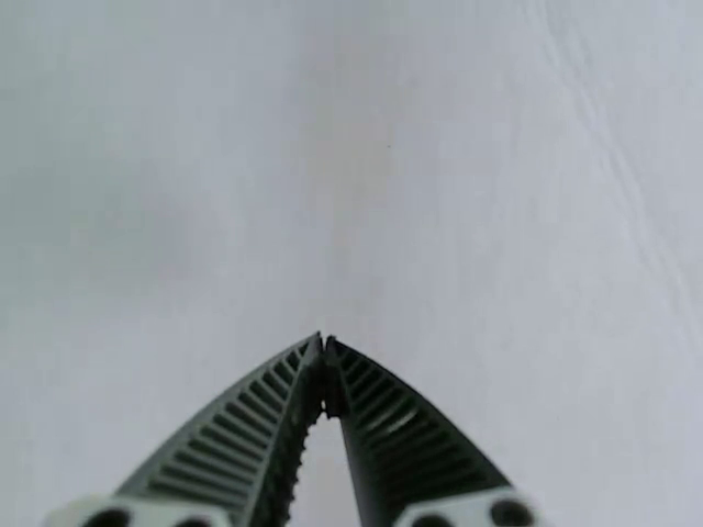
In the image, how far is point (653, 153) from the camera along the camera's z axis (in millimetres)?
193

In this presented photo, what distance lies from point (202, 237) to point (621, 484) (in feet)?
0.604

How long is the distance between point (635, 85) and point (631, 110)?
1.0 centimetres

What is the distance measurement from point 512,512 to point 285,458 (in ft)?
0.130

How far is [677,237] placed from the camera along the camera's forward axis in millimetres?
190

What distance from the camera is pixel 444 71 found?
196 mm

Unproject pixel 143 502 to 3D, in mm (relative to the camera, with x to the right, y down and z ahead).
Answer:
(-31, 35, 74)

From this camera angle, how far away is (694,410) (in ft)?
0.611

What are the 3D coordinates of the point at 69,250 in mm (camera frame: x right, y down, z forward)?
(-110, -5, 194)

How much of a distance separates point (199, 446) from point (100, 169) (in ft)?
0.486

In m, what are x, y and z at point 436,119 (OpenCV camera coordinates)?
(0.033, -0.057, 0.194)

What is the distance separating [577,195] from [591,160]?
0.015 metres

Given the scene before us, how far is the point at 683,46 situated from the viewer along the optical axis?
194mm

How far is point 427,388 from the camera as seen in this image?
0.623ft

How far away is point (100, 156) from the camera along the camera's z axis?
0.196m

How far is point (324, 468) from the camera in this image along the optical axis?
0.187 m

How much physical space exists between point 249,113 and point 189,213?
4.6 centimetres

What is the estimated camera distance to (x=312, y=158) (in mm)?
194
